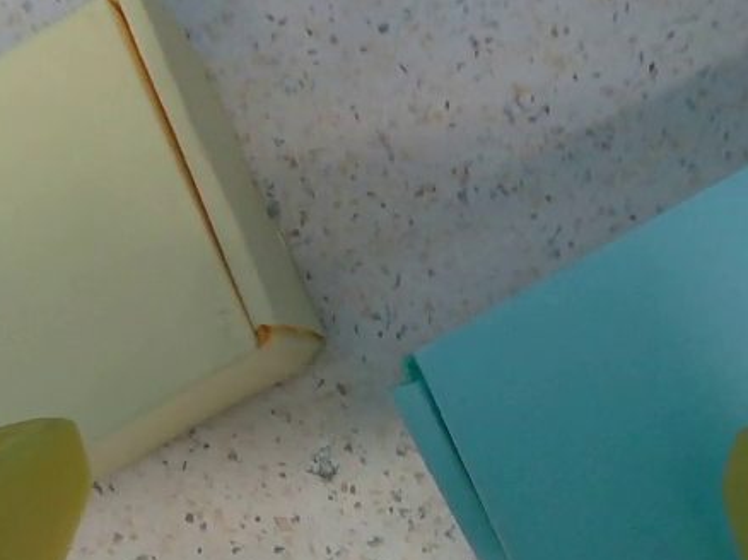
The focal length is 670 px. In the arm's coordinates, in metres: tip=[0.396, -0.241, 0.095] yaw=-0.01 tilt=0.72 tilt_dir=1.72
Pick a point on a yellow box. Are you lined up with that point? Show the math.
Yellow box: at (65, 250)
Where the gripper would land if lowered straight down: (432, 435)
Offset right in the picture ≈ -0.085 m
Offset up in the picture ≈ 0.039 m
Picture right, in the arm's axes = (cos(yaw), sin(yaw)) = (cos(-0.01), sin(-0.01)) = (1.000, -0.010)
Picture up, in the arm's axes = (-sin(yaw), cos(yaw)) = (0.010, 1.000)
Move = offset right · picture right + offset up · picture up = -0.085 · (1.000, -0.010) + 0.039 · (0.010, 1.000) = (-0.085, 0.040) m
New position = tip + move = (0.396, -0.241) + (-0.085, 0.040) = (0.311, -0.201) m
Distance to move = √((-0.085)² + 0.040²) = 0.094 m
Lined up (within 0.02 m)? 0.094 ≥ 0.02, so no
